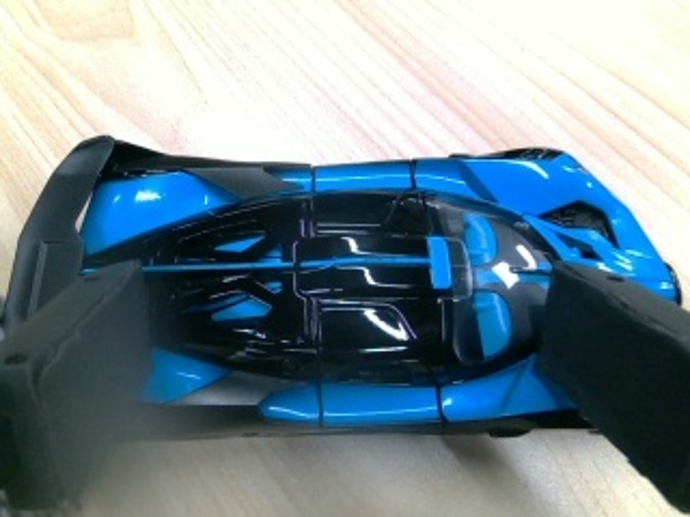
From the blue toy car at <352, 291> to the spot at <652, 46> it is 151 mm.
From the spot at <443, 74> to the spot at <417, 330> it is 103 mm.
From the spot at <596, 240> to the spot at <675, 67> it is 92 mm.
